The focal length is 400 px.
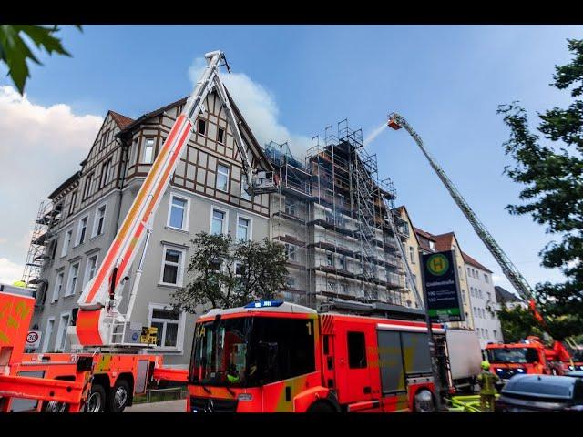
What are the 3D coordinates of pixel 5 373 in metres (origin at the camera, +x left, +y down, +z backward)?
(4.54, 2.46, -6.40)

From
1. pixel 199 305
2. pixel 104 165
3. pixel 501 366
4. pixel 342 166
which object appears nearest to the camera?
pixel 501 366

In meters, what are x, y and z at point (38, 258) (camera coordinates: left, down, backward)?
(19.88, 3.12, -31.75)

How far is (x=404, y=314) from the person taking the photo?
38.9 ft

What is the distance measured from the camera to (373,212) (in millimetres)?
36312

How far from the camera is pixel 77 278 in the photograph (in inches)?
960

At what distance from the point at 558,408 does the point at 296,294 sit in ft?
70.0

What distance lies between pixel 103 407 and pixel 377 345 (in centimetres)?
786

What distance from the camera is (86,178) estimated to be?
2859 cm

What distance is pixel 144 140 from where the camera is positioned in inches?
927

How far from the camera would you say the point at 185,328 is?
2136cm

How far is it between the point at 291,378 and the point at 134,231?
771cm

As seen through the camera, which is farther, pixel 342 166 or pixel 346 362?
pixel 342 166

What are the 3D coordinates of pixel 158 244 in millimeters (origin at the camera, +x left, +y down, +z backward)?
(7144, 1390, -21609)

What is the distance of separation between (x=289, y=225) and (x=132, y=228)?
17.4 metres

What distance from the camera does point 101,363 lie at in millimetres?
11211

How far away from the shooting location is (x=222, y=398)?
7703mm

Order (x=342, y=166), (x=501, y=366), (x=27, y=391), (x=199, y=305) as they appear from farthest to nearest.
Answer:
1. (x=342, y=166)
2. (x=199, y=305)
3. (x=501, y=366)
4. (x=27, y=391)

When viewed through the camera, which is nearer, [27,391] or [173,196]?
[27,391]

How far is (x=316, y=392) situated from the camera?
320 inches

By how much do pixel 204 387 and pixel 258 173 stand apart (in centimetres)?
1829

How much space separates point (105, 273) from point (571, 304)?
39.5 ft

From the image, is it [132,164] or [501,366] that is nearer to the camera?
[501,366]
